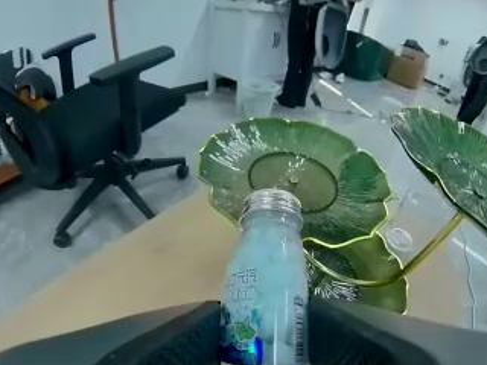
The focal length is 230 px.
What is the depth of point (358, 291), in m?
0.30
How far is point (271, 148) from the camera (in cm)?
28.2
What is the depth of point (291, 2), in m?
1.44
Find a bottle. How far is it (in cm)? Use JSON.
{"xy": [264, 300], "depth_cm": 8.9}
